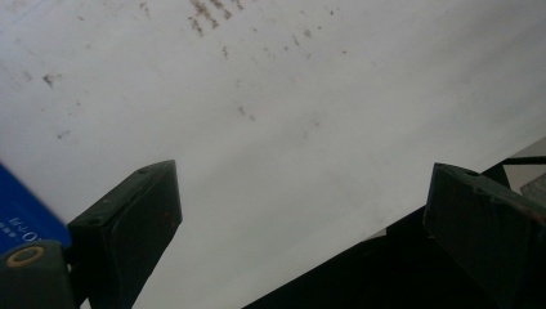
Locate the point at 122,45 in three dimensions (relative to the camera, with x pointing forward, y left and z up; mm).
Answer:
(206, 111, 81)

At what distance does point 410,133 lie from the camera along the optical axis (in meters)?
0.24

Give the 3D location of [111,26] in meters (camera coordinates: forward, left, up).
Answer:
(0.202, 0.118, 0.094)

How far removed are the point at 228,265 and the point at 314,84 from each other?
7.18 inches

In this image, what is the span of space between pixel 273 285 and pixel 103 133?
0.20 meters

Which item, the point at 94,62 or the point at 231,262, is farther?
the point at 231,262

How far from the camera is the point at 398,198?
260mm

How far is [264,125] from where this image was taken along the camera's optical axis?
23.1cm

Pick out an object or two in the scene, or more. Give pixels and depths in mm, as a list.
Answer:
- box (21, 214): 214 mm

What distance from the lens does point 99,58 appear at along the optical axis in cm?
20.7

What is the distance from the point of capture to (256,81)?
0.22m

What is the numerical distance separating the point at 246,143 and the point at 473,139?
209 millimetres

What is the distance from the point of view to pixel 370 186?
0.25m

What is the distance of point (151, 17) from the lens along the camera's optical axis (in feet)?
0.66

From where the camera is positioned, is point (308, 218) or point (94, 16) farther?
point (308, 218)

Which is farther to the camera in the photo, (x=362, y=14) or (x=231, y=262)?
(x=231, y=262)

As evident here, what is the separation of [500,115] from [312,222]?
0.639 feet

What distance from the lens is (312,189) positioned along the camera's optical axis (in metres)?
0.25
